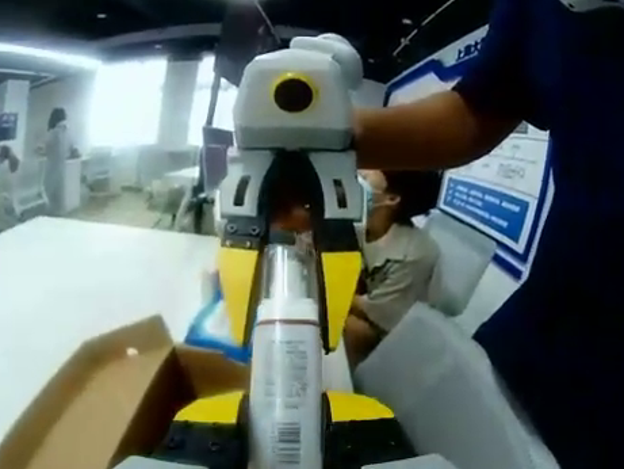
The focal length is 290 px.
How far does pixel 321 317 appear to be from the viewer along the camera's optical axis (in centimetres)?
12.5

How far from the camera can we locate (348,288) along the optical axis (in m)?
0.130

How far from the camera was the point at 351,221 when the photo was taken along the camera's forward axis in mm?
154

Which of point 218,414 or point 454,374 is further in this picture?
point 454,374

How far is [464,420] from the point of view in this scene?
0.230 metres

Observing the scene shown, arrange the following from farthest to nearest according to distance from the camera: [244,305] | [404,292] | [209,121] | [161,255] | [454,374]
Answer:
1. [209,121]
2. [404,292]
3. [161,255]
4. [454,374]
5. [244,305]

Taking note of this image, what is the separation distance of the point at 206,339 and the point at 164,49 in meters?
5.271

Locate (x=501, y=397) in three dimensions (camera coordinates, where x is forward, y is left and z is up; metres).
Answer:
(0.214, -0.206, -0.161)

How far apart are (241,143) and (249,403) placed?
0.150 metres

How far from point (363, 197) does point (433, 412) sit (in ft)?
0.914

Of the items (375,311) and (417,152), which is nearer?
(417,152)

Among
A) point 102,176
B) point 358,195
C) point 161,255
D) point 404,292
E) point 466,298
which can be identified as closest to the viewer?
point 358,195

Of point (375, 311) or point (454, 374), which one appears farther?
point (375, 311)

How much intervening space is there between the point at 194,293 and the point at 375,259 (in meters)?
0.576

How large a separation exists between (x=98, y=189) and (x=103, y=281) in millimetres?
4465

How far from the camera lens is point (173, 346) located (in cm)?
27.5

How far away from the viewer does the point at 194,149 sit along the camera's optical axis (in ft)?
13.936

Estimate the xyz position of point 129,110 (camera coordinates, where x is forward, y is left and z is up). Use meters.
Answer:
(3.922, 3.105, 2.291)

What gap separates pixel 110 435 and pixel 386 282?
824mm

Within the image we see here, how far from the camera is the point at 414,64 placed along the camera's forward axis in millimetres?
3069

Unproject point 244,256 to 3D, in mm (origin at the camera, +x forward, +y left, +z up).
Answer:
(133, 32, -10)

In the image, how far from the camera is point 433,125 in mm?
274

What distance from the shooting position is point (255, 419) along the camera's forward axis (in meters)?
0.084
